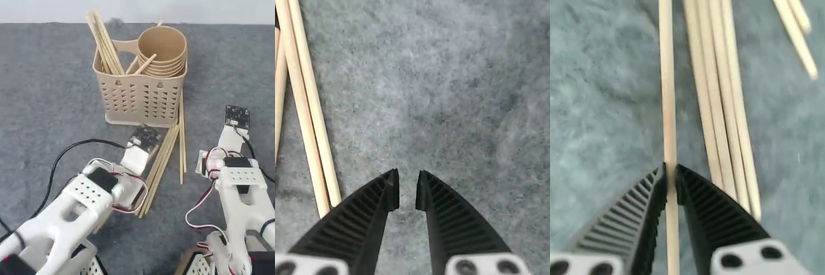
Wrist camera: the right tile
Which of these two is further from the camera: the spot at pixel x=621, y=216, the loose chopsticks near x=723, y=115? loose chopsticks near x=723, y=115
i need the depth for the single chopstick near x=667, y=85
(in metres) 0.130
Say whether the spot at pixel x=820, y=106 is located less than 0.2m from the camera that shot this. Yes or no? Yes.
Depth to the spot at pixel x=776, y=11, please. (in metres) 0.137
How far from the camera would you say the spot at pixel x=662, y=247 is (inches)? 5.7
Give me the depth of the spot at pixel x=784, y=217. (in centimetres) 14.7
